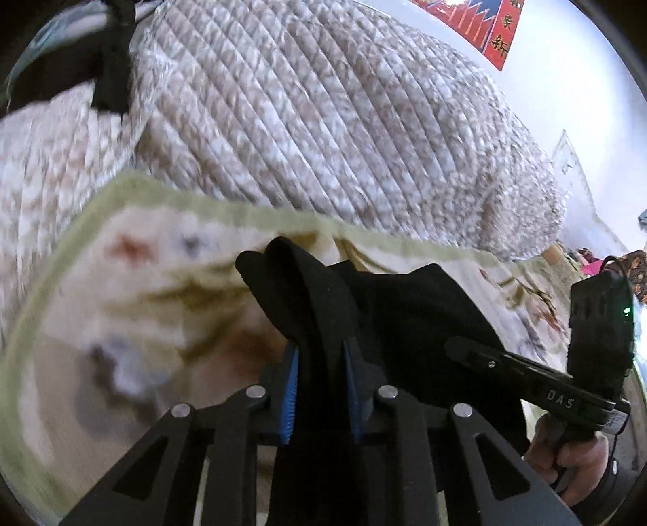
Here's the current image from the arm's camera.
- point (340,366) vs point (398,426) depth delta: 5 cm.
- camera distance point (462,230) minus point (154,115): 33 cm.
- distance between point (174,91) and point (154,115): 5 cm.
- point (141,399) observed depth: 13 cm.
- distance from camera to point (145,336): 17 cm.
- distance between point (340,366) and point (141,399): 15 cm.
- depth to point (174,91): 27 cm.
